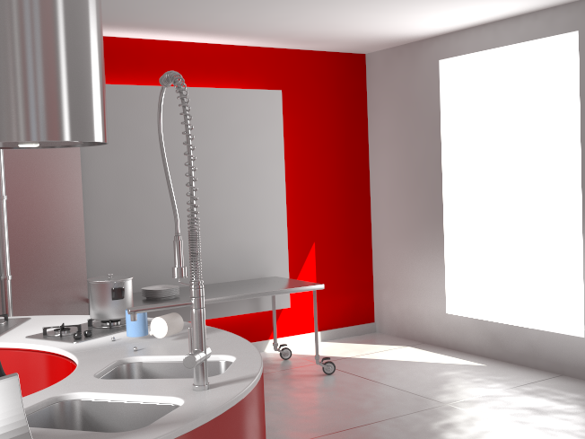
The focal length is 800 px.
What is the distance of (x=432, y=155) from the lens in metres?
6.66

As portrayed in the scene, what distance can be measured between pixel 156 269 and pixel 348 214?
2.04m

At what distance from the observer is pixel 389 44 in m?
6.87

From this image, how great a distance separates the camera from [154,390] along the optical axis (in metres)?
2.30

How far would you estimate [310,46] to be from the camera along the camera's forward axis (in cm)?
683

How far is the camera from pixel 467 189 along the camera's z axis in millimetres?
6714

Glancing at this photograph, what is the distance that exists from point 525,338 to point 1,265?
3.72 metres

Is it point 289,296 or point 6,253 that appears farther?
point 289,296

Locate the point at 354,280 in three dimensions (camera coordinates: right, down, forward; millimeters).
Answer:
(579, 565, 7351)

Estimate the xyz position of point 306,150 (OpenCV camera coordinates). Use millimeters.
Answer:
(125, -612, 7042)

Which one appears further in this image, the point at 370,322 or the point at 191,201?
the point at 370,322

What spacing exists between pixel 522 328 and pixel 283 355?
6.27 ft

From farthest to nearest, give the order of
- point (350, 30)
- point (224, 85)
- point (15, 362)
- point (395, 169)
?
point (395, 169)
point (224, 85)
point (350, 30)
point (15, 362)

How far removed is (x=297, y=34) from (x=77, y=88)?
3.34m

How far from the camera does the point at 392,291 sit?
7225 millimetres

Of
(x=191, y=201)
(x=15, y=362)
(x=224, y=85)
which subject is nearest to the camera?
(x=191, y=201)

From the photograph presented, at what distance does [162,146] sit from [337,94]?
4926 mm

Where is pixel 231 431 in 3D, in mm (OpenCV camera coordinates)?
(-165, 572, 2157)

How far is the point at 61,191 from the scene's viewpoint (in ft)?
18.3

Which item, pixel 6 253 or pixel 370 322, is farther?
pixel 370 322

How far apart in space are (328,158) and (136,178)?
1.95 metres

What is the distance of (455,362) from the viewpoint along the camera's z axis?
614 cm

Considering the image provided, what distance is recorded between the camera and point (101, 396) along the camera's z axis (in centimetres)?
230
